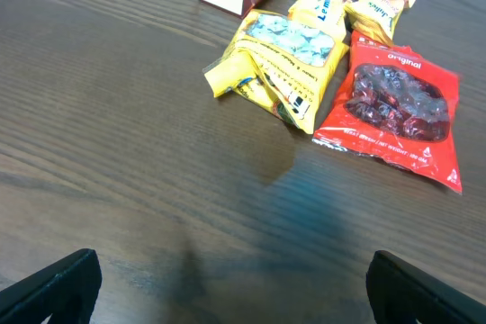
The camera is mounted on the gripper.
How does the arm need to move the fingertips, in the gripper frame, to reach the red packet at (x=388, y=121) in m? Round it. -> right: 0.12 m, then up: 0.00 m, then forward: 0.15 m
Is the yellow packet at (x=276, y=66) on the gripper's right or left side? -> right
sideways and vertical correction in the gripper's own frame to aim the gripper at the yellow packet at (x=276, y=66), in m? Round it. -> right: 0.03 m, then up: 0.04 m
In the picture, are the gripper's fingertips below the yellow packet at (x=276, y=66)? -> yes
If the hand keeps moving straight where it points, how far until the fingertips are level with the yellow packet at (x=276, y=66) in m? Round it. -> ~0.16 m
